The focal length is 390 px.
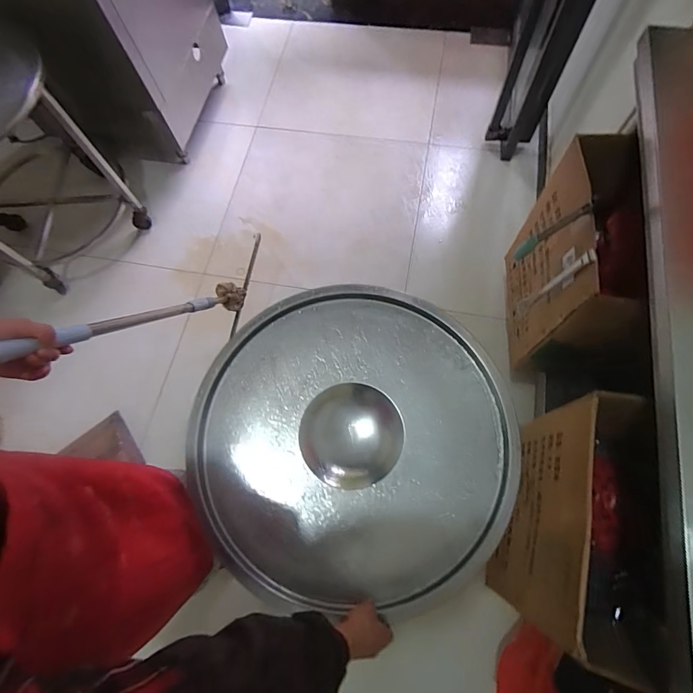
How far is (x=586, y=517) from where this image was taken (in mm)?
618

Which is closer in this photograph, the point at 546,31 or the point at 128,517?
the point at 128,517

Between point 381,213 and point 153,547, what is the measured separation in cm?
132.0

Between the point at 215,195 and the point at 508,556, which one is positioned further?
the point at 215,195

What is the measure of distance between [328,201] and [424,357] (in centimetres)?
99.9

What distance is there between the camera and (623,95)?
109.6cm

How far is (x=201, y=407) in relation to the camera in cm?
75.0

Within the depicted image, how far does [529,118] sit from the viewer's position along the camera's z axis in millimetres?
1455

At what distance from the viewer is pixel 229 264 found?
147.9cm

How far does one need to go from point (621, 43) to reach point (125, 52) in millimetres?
1420

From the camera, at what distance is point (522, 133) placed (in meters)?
1.502

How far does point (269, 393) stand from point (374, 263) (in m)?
0.930

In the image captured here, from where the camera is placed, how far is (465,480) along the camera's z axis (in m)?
0.701

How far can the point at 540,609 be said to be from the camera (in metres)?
0.643

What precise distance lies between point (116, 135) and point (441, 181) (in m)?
1.278

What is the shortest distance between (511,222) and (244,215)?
1068mm

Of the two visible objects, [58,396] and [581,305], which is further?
[58,396]

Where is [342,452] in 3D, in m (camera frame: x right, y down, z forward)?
(-0.008, 0.203, 0.742)

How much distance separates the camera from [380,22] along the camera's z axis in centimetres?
178.9

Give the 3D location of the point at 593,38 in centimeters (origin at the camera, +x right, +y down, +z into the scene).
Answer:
(73.7, -92.0, 115.4)

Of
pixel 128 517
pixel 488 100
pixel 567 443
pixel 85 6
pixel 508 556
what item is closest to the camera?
pixel 128 517

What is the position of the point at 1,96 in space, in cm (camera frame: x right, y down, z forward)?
(-88.7, -64.4, 99.6)

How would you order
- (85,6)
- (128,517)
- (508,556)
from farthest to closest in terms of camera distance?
(85,6)
(508,556)
(128,517)
